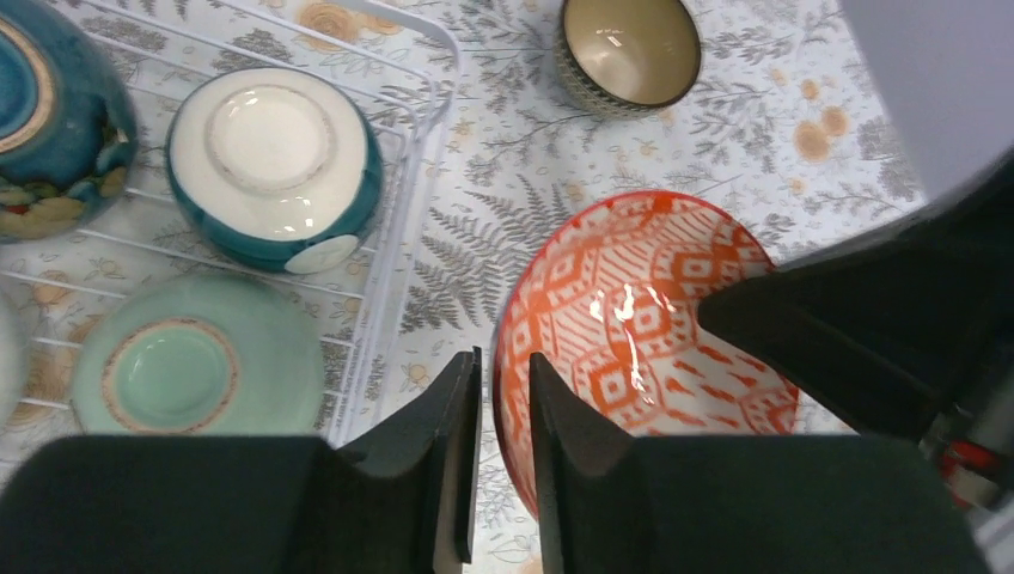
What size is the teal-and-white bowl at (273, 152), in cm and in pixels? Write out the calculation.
Physical span ≈ 10.4 cm
Edges: (274, 68), (274, 272)
Apparent span = 272 - 68 = 204 px
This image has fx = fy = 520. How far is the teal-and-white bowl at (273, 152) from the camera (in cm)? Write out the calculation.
Depth = focal length · physical span / apparent span = 520 · 10.4 / 204 = 26.5 cm
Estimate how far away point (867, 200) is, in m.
0.482
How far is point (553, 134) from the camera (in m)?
0.398
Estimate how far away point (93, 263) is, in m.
0.295
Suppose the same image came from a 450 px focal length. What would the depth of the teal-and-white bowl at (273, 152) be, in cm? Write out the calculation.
Depth = focal length · physical span / apparent span = 450 · 10.4 / 204 = 22.9 cm
